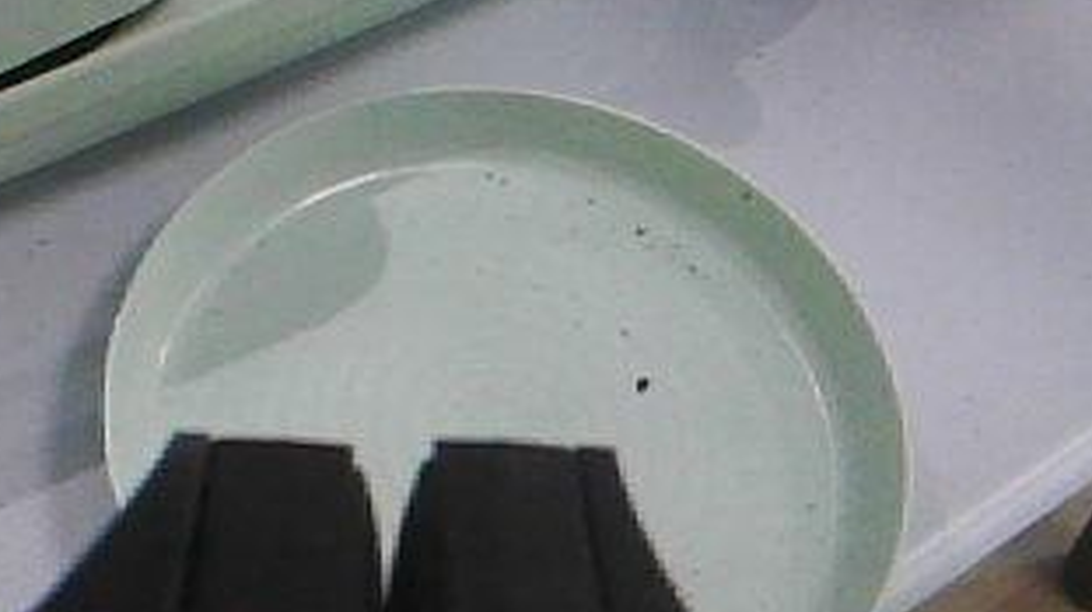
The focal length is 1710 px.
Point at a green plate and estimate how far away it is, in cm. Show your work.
Position in the image: (435, 267)
Edges: (163, 231), (906, 493)
Apparent size = sqrt((906 - 163)^2 + (493 - 231)^2) = 788 px
True size ≈ 18.4 cm
Distance = focal length * true size / apparent size = 1710 * 18.4 / 788 = 39.9 cm
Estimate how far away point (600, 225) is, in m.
0.448
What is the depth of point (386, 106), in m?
0.444
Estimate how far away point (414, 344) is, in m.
0.420
